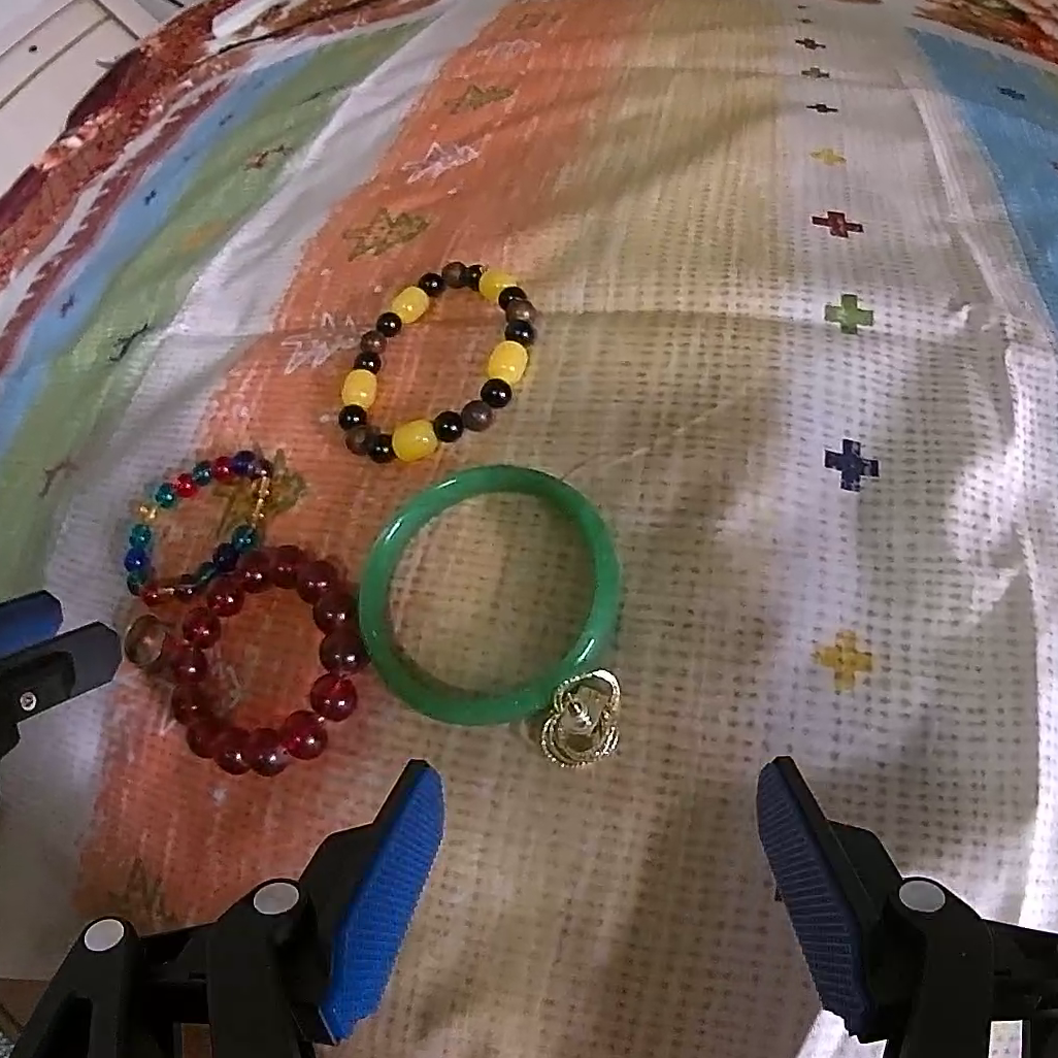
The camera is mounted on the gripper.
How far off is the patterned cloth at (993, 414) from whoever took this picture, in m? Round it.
approx. 0.16 m
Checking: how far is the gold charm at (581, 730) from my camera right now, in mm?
approx. 153 mm
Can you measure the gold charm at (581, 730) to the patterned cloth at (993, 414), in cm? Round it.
approx. 15 cm
